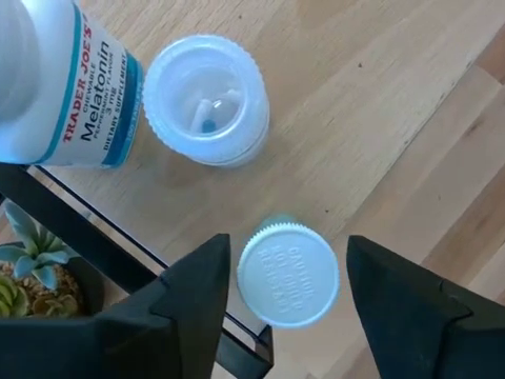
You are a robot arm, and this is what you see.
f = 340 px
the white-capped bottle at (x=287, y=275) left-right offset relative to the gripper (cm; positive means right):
-0.4
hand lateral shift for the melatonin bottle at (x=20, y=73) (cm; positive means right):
-6.6
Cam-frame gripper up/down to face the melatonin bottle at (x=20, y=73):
up
